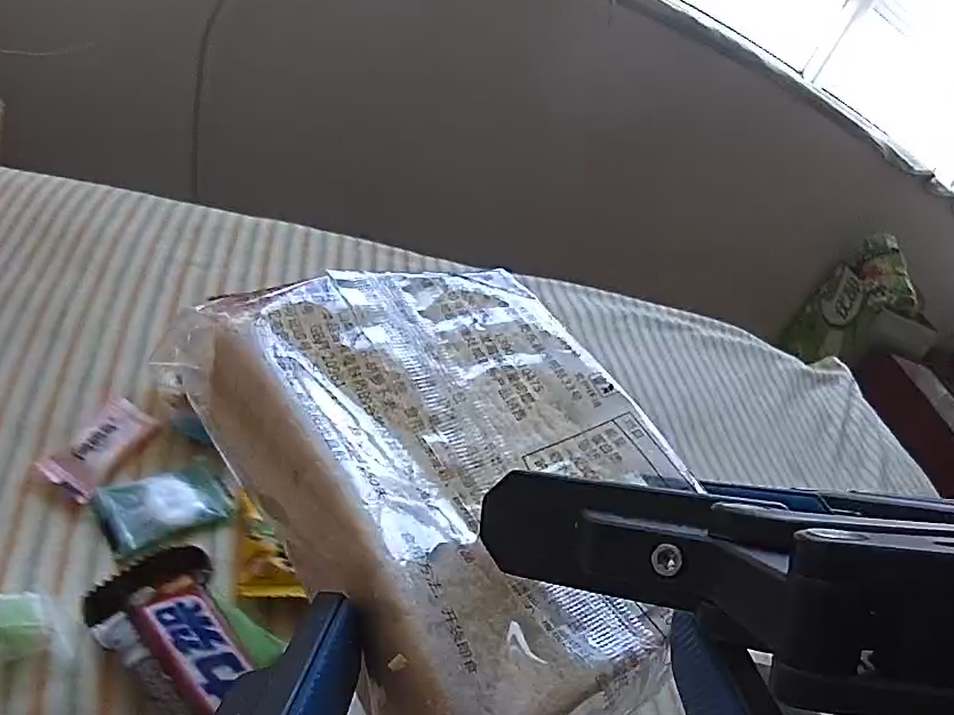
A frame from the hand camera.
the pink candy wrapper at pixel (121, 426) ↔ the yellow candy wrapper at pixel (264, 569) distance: 7 centimeters
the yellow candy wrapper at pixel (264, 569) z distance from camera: 20 centimeters
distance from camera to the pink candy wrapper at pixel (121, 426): 21 centimeters
